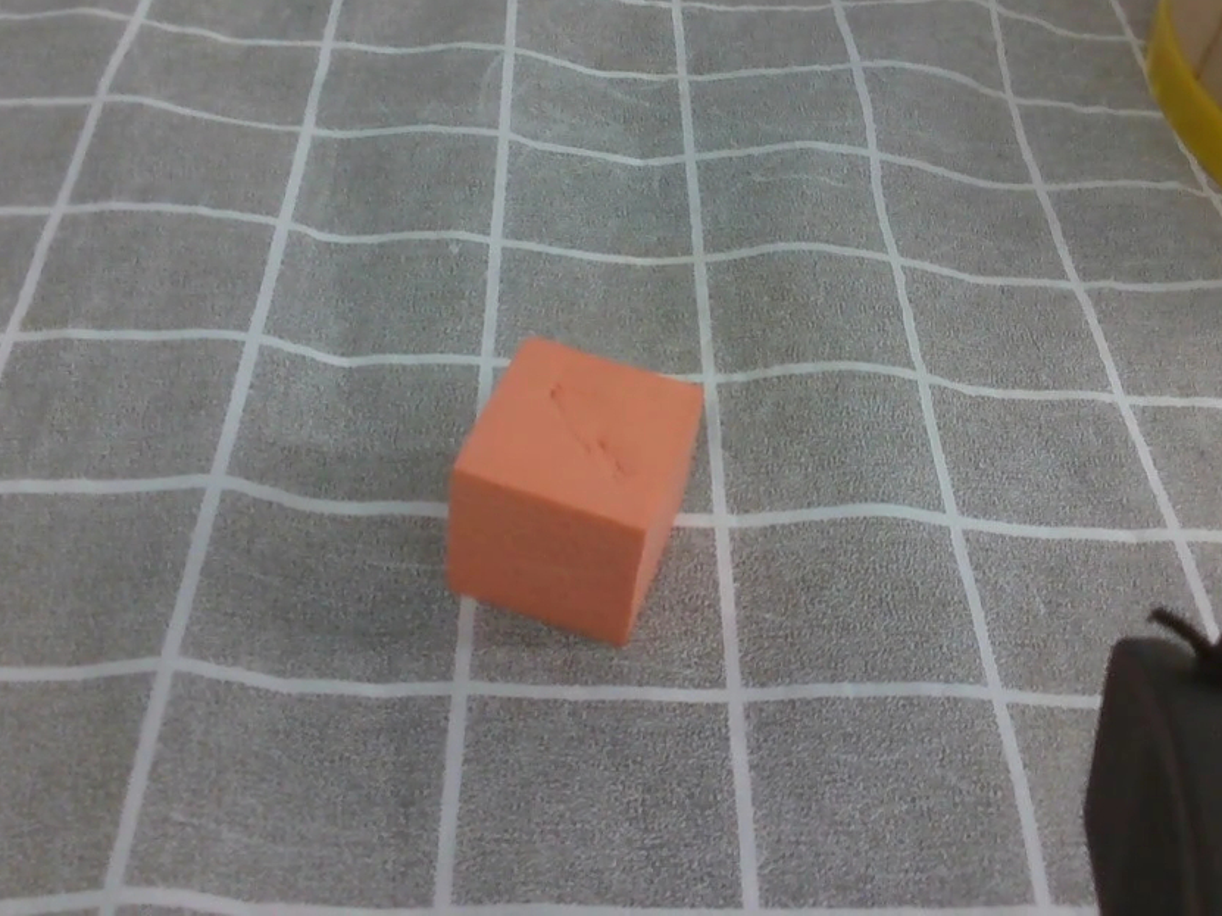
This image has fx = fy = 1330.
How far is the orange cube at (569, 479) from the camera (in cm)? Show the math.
Real size ≈ 4.7 cm
Edges: (524, 614), (609, 361)
Apparent size = √((609 - 524)² + (614 - 361)²) = 267 px
Depth = focal length · real size / apparent size = 1330 · 4.7 / 267 = 23.4 cm
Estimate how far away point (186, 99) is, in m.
0.33
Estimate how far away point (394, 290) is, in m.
0.29
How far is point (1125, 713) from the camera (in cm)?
10.8
